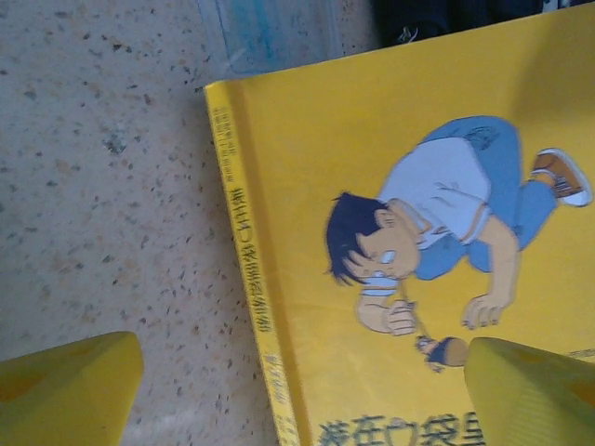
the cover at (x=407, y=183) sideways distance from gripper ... 39 millimetres to the right
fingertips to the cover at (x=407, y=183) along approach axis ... 60 millimetres
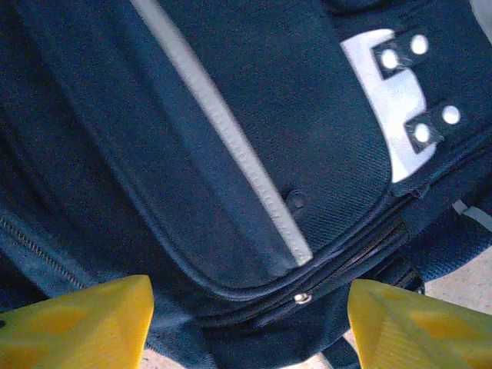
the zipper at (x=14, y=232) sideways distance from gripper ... 88 millimetres to the left
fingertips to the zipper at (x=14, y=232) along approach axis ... 21 millimetres
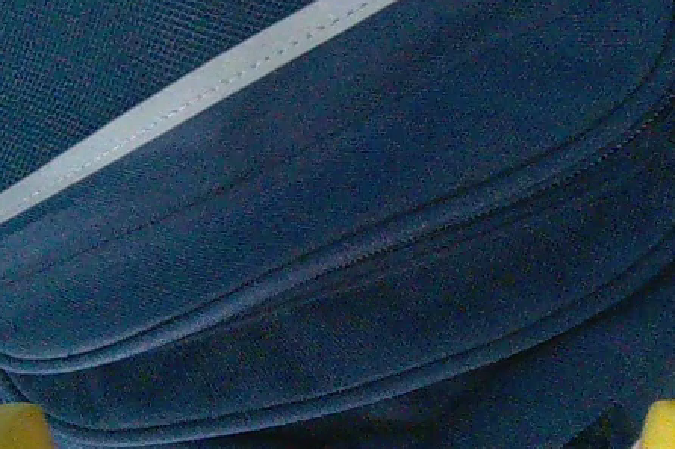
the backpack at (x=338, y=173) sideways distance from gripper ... 1 millimetre to the left
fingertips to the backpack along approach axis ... 57 millimetres
